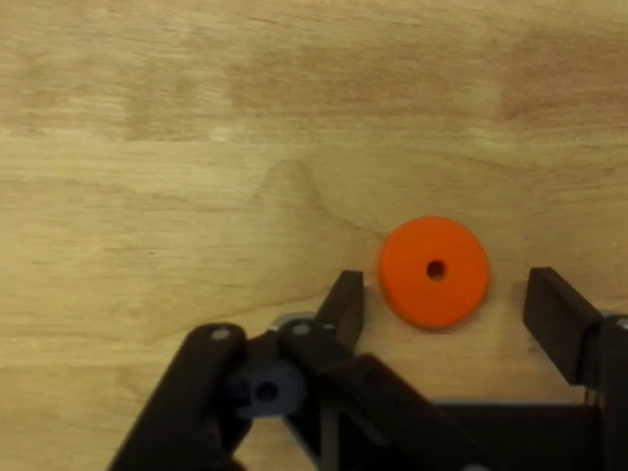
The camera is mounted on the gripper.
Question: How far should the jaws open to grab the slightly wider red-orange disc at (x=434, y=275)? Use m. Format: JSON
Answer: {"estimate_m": 0.036}

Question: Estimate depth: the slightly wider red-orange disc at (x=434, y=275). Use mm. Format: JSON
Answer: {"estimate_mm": 163}

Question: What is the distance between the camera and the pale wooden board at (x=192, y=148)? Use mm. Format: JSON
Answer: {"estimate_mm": 170}

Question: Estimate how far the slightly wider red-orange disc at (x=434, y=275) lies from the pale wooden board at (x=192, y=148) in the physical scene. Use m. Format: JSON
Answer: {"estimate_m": 0.096}

